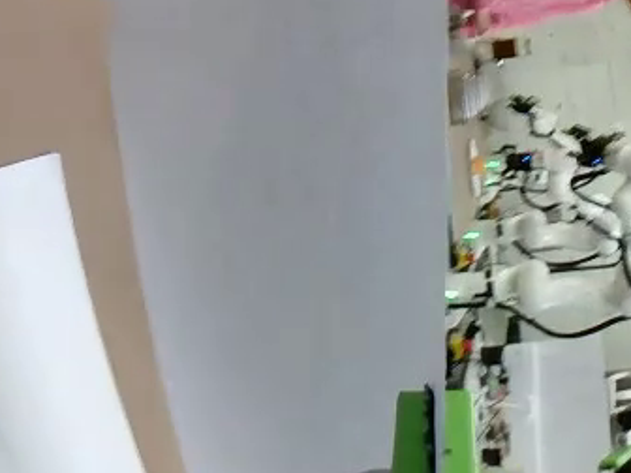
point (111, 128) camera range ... 404 mm
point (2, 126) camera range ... 313 mm
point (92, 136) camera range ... 385 mm
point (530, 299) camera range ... 2183 mm
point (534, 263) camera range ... 2233 mm
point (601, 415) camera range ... 2063 mm
